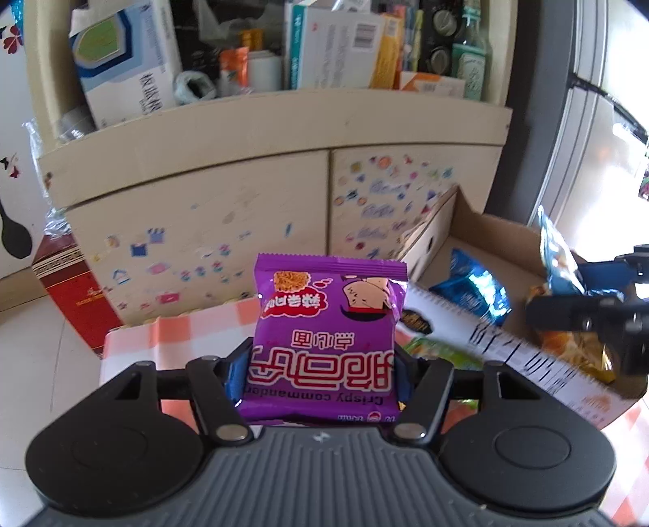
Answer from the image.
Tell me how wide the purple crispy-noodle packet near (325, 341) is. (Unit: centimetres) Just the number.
6.2
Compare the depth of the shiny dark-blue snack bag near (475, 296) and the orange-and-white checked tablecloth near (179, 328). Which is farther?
orange-and-white checked tablecloth
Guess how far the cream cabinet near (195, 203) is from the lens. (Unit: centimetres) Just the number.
25.3
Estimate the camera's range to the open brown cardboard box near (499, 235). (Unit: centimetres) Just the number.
34.9
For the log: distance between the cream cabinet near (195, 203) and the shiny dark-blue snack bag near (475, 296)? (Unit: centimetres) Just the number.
26.4
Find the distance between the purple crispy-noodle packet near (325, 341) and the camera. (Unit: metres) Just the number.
0.126
